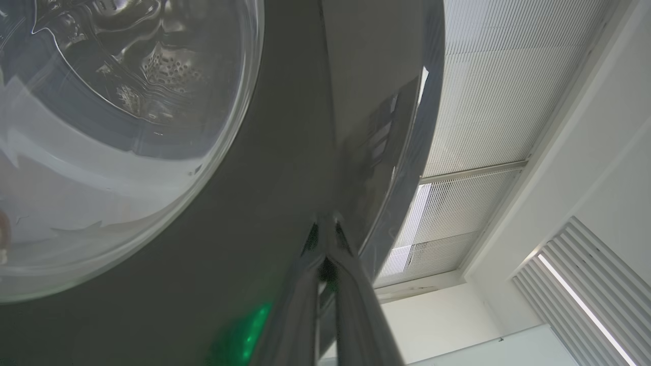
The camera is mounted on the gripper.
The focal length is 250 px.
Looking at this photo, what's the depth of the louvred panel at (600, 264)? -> Estimated at 1613 millimetres.
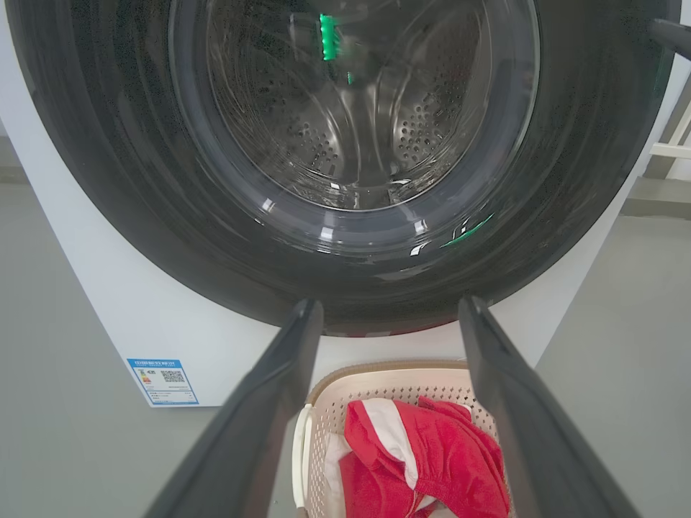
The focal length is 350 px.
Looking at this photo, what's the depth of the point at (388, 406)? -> Estimated at 457 millimetres.
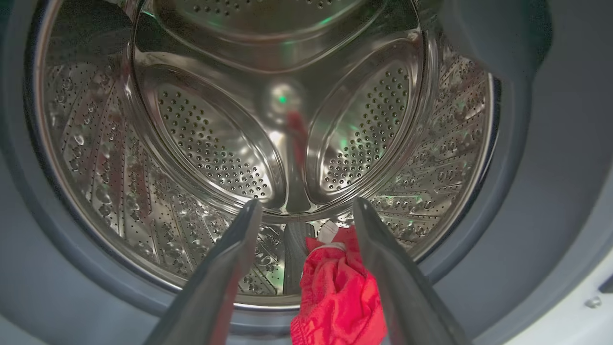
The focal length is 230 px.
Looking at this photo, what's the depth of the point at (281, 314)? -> Estimated at 221 millimetres.
